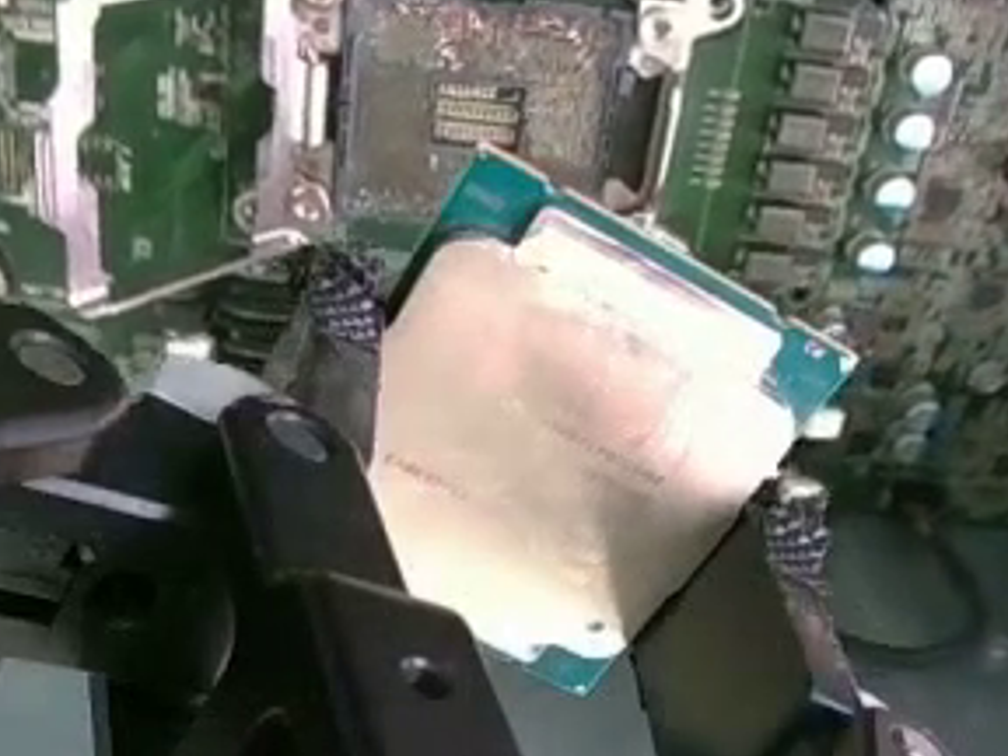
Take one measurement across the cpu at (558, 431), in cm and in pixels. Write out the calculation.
True span ≈ 4.3 cm
Edges: (386, 326), (724, 532)
Apparent span = √((724 − 386)² + (532 − 326)²) = 396 px
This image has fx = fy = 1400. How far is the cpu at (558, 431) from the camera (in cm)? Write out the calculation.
Depth = focal length × true span / apparent span = 1400 × 4.3 / 396 = 15.2 cm
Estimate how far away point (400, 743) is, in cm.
7.9
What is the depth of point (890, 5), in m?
0.283
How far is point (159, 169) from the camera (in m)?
0.307
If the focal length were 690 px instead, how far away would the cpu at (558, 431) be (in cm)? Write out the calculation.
Depth = focal length × true span / apparent span = 690 × 4.3 / 396 = 7.5 cm
